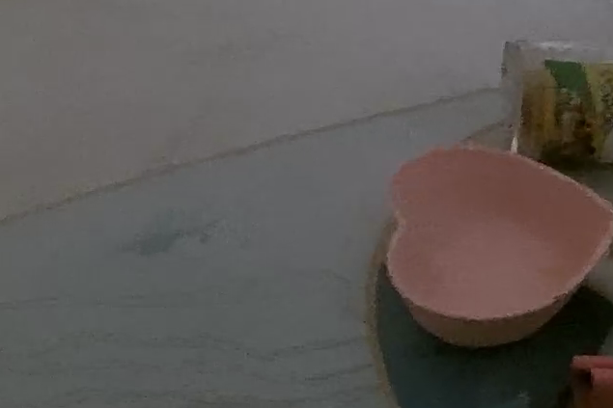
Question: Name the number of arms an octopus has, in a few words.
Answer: Eight arms

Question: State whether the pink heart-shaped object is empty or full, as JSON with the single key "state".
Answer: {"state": "empty"}

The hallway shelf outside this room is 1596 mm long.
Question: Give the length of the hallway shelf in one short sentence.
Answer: The hallway shelf is 1596 mm long.

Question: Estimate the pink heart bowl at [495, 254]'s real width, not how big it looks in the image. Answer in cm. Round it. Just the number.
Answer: 6

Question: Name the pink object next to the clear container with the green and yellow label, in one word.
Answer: Bowl

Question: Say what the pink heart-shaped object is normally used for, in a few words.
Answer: Holding food or small items

